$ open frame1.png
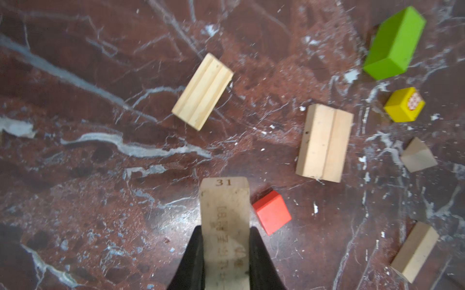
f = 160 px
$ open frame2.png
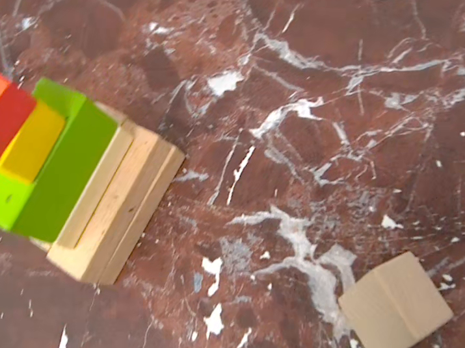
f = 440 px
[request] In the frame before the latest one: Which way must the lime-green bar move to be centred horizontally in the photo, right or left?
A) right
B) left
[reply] B
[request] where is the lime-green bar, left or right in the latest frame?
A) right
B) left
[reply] B
